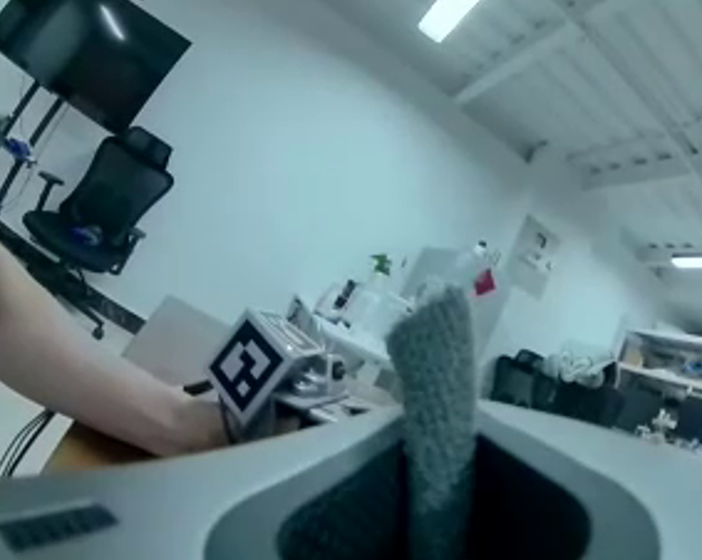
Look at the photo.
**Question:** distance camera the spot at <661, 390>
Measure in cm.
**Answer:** ~282.2 cm

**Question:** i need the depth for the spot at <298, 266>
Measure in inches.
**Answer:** ~101.9 in

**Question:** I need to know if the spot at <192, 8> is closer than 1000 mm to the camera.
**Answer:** no

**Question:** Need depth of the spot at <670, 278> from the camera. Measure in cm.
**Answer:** ~333.1 cm

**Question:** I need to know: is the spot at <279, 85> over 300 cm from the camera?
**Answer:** no

